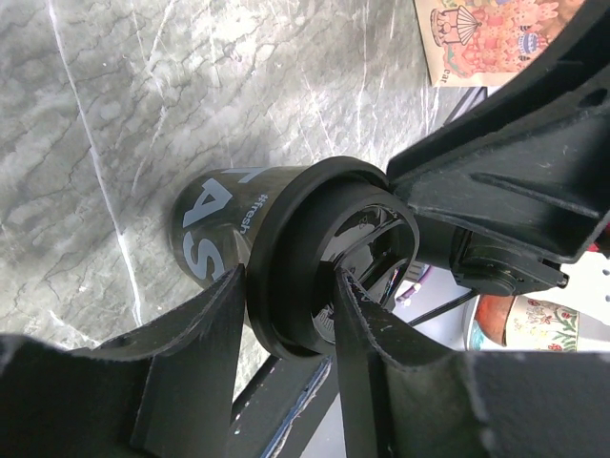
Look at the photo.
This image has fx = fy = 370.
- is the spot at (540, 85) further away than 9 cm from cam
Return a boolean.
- True
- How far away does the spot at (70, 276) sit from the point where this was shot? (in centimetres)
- About 16.9 cm.
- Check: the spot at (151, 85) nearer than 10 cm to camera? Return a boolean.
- False
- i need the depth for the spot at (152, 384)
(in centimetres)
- About 5.6 cm.
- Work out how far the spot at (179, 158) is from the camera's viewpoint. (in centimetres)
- About 19.9 cm.
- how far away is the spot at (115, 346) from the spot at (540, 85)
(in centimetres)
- About 17.8 cm.
